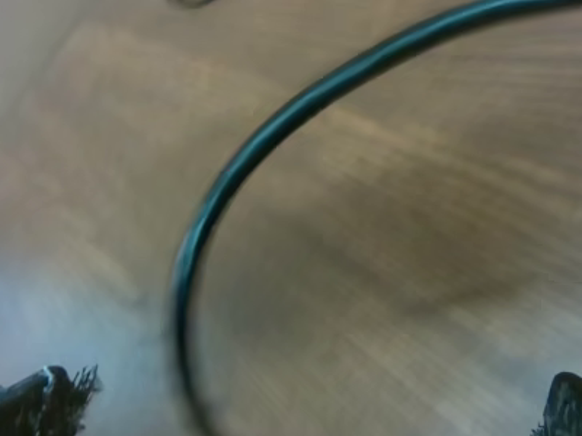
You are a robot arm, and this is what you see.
I'd like the distance from the camera to the spot at <495, 396>. [meters]

Around 0.162 metres.

Depth difference? the spot at <48, 162> vs. the spot at <255, 393>. [meters]

Roughly 0.242 metres.

How far apart are the spot at <42, 141> and the spot at <255, 393> in real space, point to point? [meters]

I'd say 0.393 metres.

What depth does the camera see the spot at <299, 121> at? [meters]

0.292 metres from the camera.

depth from camera for the spot at <176, 50>
[meters]

It's about 0.417 metres away.

